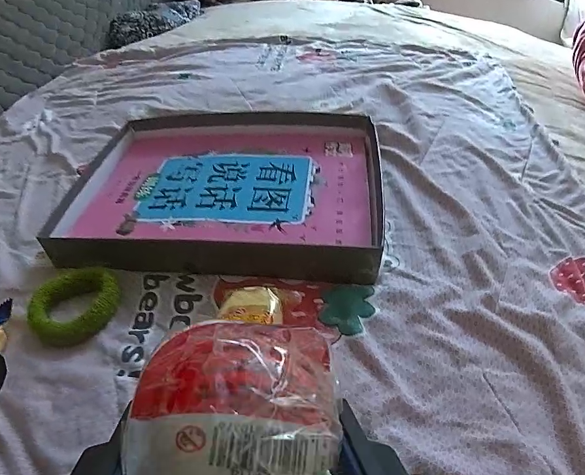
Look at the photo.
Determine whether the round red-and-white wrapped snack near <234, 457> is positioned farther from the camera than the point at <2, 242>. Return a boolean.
false
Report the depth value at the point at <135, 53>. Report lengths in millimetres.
Estimated at 819 millimetres.
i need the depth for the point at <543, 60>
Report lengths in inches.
Depth: 36.2 inches.
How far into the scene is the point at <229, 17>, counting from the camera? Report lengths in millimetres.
About 1195 millimetres.
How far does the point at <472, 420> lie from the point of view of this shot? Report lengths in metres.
Approximately 0.205 metres.
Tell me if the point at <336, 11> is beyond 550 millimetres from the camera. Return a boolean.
true
